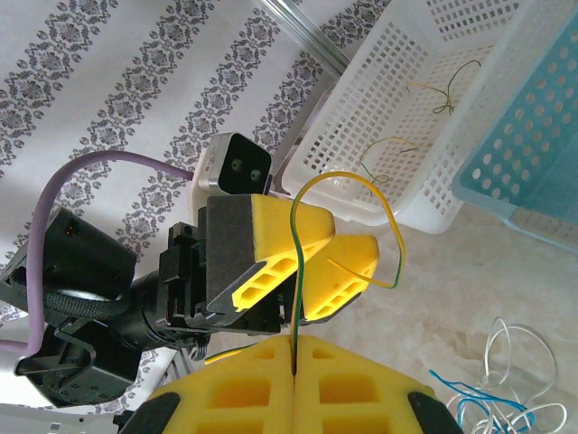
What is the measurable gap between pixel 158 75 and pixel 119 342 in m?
0.577

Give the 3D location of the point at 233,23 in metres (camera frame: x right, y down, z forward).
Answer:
(-0.116, -0.408, 0.731)

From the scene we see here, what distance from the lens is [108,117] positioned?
2.151ft

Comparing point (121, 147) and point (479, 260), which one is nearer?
point (479, 260)

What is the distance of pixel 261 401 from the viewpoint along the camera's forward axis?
70 mm

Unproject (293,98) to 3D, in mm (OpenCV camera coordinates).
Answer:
(11, -282, 817)

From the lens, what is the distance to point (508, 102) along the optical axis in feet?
0.945

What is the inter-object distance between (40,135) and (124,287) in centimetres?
53.7

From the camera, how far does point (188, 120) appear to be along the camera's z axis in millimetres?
721

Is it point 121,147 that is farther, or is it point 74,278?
point 121,147

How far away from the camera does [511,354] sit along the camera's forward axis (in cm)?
27.4

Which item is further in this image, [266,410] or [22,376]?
[22,376]

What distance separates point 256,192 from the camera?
25.5cm

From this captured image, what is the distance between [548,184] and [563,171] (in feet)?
0.051

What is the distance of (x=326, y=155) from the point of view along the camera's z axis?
0.526 m

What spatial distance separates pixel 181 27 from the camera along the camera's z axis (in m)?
0.687

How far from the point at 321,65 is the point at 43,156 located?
60.6 centimetres
